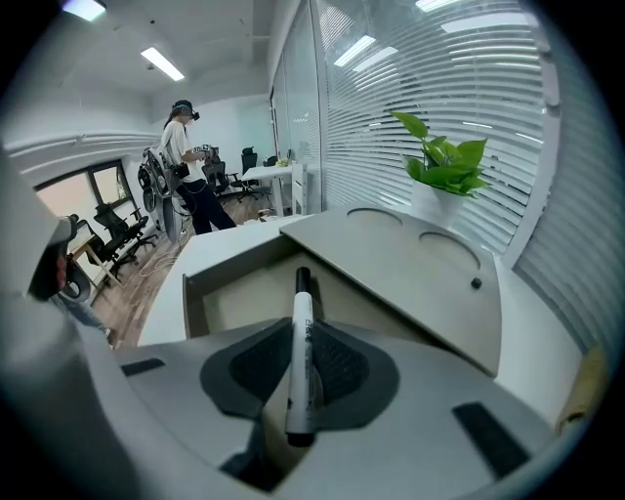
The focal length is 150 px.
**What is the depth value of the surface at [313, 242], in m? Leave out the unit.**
0.155

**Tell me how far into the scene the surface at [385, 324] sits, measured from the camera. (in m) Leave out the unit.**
0.117

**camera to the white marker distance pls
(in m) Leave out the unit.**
0.100

